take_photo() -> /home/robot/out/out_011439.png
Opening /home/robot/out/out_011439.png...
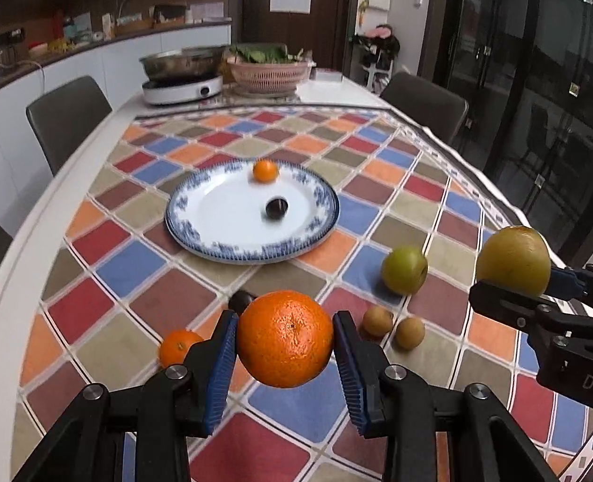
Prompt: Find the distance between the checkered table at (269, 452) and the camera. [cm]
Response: 16.7 cm

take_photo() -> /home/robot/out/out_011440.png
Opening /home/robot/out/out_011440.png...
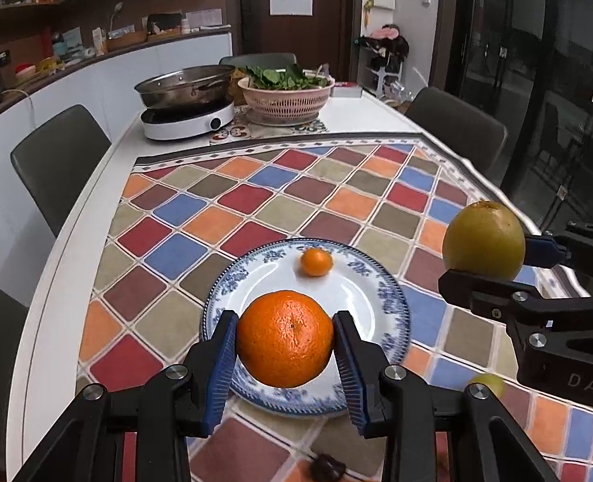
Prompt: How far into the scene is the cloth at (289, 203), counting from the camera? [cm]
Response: 44.7 cm

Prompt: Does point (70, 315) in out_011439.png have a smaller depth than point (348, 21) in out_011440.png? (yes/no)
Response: yes

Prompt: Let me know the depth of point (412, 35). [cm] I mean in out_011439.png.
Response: 155.4 cm

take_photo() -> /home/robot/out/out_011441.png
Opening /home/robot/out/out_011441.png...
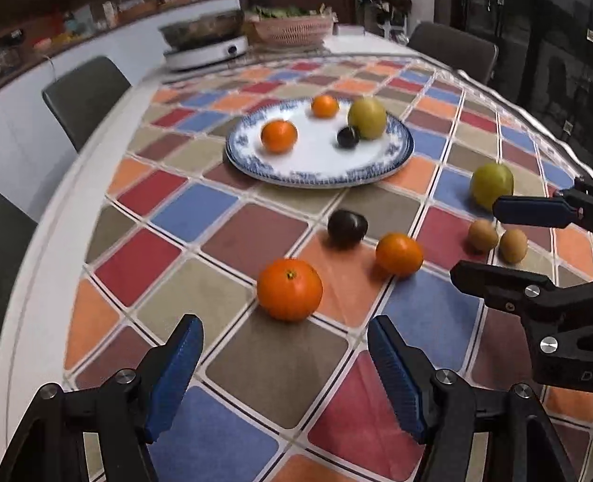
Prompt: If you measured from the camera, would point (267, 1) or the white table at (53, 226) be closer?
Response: the white table at (53, 226)

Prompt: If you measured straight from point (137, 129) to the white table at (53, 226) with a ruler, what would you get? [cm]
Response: 22.6 cm

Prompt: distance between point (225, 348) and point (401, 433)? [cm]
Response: 12.1 cm

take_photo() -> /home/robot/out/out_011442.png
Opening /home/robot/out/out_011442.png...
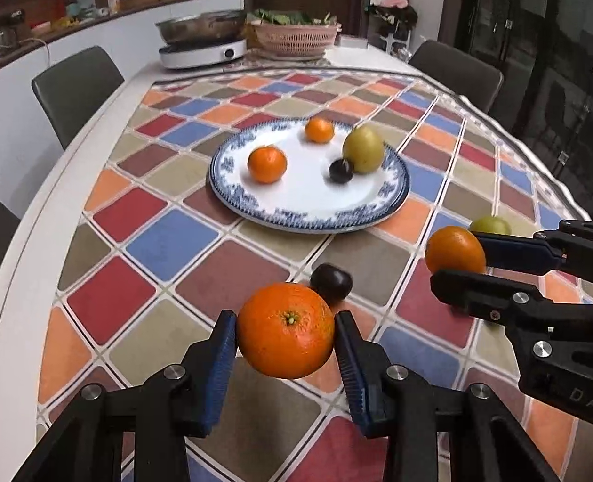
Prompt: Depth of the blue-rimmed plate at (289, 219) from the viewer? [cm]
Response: 24.6 cm

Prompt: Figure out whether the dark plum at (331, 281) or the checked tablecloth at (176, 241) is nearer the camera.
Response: the dark plum

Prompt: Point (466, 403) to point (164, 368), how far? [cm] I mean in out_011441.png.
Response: 9.1 cm

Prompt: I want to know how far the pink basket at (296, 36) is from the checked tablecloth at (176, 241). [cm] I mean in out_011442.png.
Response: 61.7 cm

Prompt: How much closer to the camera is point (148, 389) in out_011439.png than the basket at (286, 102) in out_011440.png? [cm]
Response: 53.7 cm

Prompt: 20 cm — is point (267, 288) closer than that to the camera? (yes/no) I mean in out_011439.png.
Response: no

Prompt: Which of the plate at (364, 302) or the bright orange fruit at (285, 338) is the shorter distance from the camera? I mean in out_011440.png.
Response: the bright orange fruit

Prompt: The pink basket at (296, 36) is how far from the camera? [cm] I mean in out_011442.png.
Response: 58.2 cm

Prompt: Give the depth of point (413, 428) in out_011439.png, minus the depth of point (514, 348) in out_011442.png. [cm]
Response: -2.2 cm

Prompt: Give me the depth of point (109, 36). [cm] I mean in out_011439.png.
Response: 125.2 cm

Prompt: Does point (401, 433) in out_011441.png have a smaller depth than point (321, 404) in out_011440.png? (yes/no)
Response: yes

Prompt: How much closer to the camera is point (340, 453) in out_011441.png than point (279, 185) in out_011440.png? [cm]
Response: 35.4 cm

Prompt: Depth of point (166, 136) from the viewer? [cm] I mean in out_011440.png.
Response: 59.6 cm

